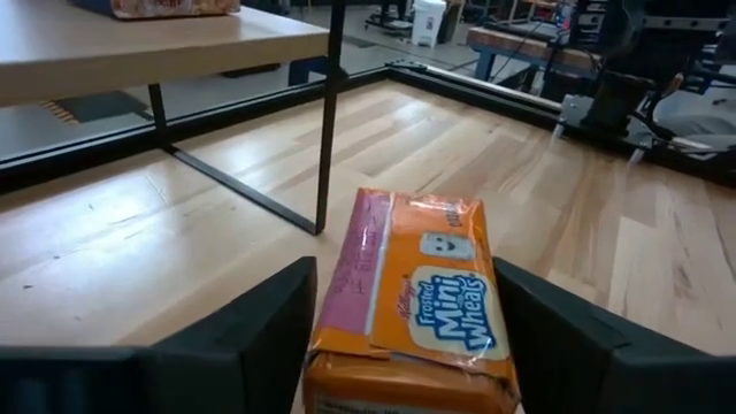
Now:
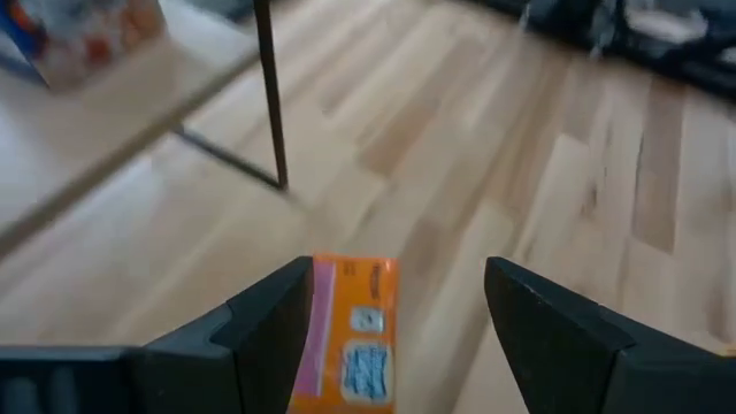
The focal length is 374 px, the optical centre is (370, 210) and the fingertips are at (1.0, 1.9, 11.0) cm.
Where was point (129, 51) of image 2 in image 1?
[198, 16]
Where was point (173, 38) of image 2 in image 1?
[243, 18]
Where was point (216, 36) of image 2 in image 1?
[288, 23]
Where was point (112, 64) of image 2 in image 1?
[177, 19]
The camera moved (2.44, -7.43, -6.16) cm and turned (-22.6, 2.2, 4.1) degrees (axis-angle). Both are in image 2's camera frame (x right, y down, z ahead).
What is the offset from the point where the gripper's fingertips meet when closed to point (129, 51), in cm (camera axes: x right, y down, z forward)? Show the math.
Match in image 1: (198, 16)
Lens distortion: small
Without the rotation = (198, 16) rotated by (22.6, -2.2, -4.1) degrees = (85, -223)
Shift in y = -223 - 51 = -274 px
Pixels from centre = -223 - 210 = -433 px
Depth = (focal length × move down - pixels from centre × move ahead) / shift = (374 × (-7.43) - (-433) × (-6.16)) / (-274) = (-2778.82 - 2667.28) / (-274) = -5446.1 / (-274) = 19.9 cm
Right of the camera ≈ -13.0 cm
Down from the camera ≈ -8.6 cm
Offset = (right, down, depth) - fingertips = (-13.0, -8.6, 19.9) - (1.0, 1.9, 11.0) = (-14.0, -10.5, 8.9) cm
Would the fingertips close on that exact spot? no
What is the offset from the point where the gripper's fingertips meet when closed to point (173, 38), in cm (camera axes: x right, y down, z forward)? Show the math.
Match in image 1: (243, 18)
Lens distortion: small
Without the rotation = (243, 18) rotated by (22.6, -2.2, -4.1) degrees = (150, -223)
Shift in y = -223 - 38 = -261 px
Pixels from centre = -223 - 210 = -433 px
Depth = (focal length × move down - pixels from centre × move ahead) / shift = (374 × (-7.43) - (-433) × (-6.16)) / (-261) = (-2778.82 - 2667.28) / (-261) = -5446.1 / (-261) = 20.9 cm
Right of the camera ≈ -11.2 cm
Down from the camera ≈ -9.7 cm
Offset = (right, down, depth) - fingertips = (-11.2, -9.7, 20.9) - (1.0, 1.9, 11.0) = (-12.2, -11.6, 9.9) cm
Would the fingertips close on that exact spot? no
